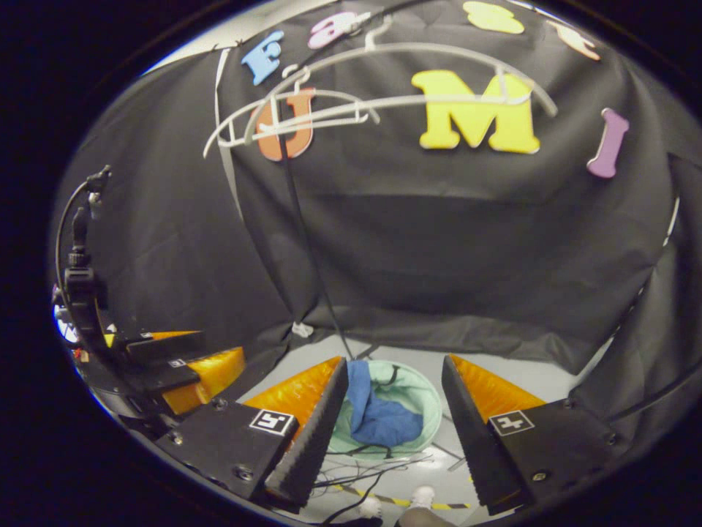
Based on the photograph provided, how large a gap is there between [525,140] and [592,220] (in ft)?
1.030

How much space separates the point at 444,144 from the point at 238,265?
2.272ft

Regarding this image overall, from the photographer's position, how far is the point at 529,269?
509 mm

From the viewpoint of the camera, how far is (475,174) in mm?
422

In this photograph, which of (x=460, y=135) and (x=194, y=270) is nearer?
(x=460, y=135)

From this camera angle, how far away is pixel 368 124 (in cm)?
40.8

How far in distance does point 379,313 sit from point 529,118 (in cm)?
74.3

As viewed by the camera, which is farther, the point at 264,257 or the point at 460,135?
the point at 264,257

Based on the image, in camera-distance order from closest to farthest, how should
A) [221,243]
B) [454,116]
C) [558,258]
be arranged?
[454,116] → [558,258] → [221,243]

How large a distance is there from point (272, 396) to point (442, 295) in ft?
2.073

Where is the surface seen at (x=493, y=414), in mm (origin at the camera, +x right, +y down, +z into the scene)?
(52, 68, 61)

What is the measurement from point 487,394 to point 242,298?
86.5 centimetres

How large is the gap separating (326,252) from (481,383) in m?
0.553

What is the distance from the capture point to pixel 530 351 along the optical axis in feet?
1.919

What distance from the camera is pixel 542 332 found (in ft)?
1.902

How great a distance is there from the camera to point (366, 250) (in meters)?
0.594

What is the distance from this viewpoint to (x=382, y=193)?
1.623 ft

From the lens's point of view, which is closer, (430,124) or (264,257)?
(430,124)

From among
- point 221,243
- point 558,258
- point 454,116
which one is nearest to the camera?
point 454,116

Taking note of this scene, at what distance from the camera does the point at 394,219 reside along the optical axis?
529mm

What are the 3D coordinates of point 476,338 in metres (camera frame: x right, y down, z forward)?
(0.416, 0.292, 0.677)

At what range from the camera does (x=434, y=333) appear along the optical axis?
0.738 meters

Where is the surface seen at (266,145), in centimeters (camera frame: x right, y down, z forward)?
(-21.0, -30.6, 46.0)
